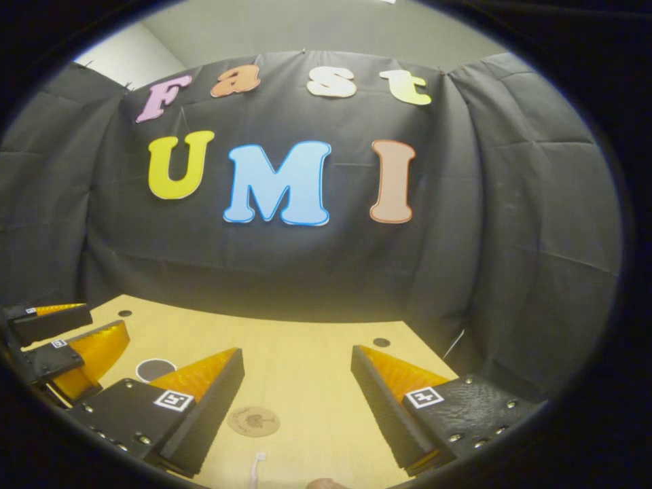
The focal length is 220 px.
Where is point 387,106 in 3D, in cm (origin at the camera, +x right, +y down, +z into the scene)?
(26.0, -60.6, 66.5)

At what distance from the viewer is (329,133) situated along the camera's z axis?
678 millimetres

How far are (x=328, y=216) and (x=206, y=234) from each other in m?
0.444

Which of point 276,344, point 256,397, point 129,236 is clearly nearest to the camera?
point 256,397

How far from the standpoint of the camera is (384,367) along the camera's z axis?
0.370 feet

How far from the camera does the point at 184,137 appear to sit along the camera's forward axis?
2.191 feet

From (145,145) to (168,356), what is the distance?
1.004 metres

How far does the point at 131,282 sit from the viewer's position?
678mm

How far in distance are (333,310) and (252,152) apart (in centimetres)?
69.7

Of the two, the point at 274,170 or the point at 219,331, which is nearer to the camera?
the point at 219,331

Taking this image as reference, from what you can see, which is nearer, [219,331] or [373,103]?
[219,331]

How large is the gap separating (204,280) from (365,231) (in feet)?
2.022

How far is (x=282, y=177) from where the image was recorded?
2.248 ft

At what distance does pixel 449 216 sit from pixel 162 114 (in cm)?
134.2

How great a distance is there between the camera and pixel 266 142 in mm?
682

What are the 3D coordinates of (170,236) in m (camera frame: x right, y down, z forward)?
(-0.602, -0.040, 0.693)

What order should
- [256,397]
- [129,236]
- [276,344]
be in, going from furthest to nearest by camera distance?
[129,236]
[276,344]
[256,397]

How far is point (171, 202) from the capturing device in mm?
684

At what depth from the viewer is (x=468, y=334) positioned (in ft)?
2.148

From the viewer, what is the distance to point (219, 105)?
0.660 meters

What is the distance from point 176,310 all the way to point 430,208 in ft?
3.257

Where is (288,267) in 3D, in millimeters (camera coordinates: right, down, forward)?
(-122, 86, 714)

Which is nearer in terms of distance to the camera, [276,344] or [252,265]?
[276,344]
